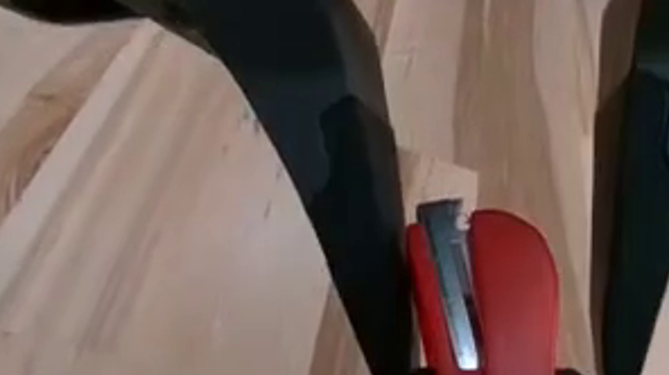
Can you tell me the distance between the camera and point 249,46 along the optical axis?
0.354ft

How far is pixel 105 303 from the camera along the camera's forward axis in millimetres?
196

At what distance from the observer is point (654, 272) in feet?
0.338

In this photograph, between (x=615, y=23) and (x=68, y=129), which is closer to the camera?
(x=615, y=23)

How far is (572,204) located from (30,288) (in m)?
0.185

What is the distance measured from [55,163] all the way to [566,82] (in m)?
0.218

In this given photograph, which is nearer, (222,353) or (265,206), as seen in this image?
(222,353)

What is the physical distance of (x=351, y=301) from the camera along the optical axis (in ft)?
0.372

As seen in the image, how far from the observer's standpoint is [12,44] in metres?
0.259

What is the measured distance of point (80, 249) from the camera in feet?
0.678

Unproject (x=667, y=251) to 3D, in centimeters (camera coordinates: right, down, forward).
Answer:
(4.9, 0.9, 10.2)

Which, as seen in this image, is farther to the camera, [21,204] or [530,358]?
[21,204]

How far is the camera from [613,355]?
10.5 cm

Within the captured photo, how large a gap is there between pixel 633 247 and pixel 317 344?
11.6cm

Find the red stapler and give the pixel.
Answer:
[480,335]

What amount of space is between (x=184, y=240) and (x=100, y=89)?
6.7cm

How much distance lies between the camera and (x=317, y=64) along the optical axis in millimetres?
108

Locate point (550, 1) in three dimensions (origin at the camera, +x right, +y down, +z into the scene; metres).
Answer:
(0.114, -0.097, 0.383)
